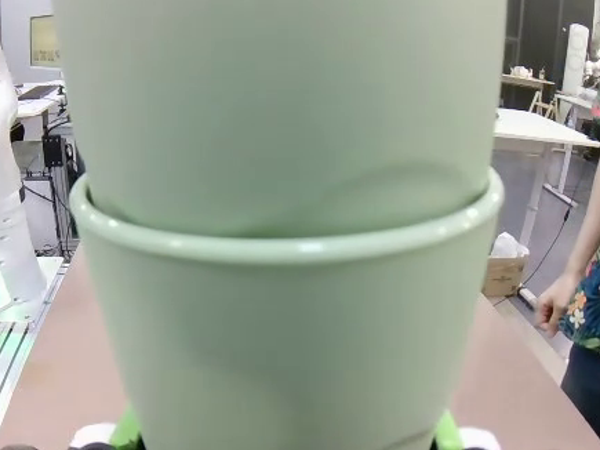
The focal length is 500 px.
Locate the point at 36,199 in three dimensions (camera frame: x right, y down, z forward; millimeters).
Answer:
(-1378, -138, 2324)

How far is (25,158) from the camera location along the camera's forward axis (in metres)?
2.260

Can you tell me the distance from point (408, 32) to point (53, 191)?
256.5cm

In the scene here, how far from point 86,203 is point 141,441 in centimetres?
6.1

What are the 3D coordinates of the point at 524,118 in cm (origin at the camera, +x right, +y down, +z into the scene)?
(112.4, -52.7, 224.2)

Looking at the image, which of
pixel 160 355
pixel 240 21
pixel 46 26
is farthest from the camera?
pixel 46 26

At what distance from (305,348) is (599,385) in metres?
0.834

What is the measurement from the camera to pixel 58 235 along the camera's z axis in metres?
2.367

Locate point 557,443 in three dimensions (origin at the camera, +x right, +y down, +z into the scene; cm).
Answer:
(26.8, 21.9, 42.2)

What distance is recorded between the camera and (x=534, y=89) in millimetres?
6300

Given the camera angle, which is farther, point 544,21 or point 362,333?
point 544,21

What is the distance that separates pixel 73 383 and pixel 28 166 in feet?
7.151

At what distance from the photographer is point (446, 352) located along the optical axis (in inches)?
2.92

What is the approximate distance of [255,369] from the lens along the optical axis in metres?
0.064

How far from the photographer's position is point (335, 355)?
64 mm

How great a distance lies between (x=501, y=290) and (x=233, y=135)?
8.381ft

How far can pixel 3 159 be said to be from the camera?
707mm

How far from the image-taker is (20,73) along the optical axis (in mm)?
3629

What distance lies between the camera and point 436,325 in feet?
0.225

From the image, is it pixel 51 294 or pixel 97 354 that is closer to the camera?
pixel 97 354

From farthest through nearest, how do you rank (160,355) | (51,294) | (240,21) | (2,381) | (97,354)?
(51,294)
(2,381)
(97,354)
(160,355)
(240,21)

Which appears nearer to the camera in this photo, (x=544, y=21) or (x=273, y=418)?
(x=273, y=418)

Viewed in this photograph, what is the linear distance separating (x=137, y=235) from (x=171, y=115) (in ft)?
0.054
